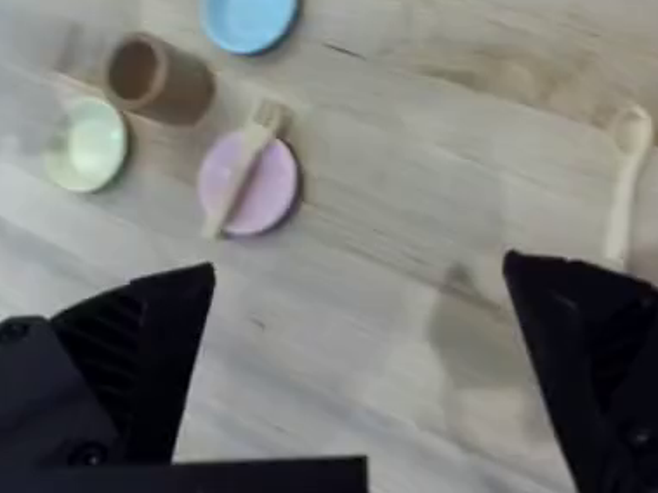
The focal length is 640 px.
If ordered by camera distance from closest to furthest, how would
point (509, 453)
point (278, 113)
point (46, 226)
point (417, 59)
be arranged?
point (509, 453) → point (417, 59) → point (278, 113) → point (46, 226)

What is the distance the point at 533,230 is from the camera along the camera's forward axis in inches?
16.00

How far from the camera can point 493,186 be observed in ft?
1.365

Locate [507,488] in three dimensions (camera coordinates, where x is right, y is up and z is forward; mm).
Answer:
(114, -154, 409)

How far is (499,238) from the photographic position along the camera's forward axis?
1.359 feet

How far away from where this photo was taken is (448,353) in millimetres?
425

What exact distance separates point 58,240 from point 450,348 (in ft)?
1.115

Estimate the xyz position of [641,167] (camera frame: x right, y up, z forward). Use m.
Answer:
(0.193, 0.049, 0.383)

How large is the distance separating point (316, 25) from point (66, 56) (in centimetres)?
23.4

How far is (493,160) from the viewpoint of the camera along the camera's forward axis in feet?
1.367

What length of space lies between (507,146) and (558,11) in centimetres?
9.4

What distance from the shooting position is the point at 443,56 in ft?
1.414

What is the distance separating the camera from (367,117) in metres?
0.450

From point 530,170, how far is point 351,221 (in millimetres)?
127

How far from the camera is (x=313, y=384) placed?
1.504 feet

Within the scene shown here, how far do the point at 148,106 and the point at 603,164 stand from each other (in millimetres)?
311

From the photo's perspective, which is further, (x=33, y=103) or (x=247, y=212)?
(x=33, y=103)

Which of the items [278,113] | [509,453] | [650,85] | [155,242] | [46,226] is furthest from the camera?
[46,226]

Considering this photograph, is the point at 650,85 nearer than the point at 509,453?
Yes

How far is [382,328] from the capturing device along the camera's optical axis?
44.1 cm

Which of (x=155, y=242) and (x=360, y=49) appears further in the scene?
(x=155, y=242)

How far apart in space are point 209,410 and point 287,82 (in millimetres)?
254

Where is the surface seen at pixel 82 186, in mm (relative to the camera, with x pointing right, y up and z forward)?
(-202, 50, 527)
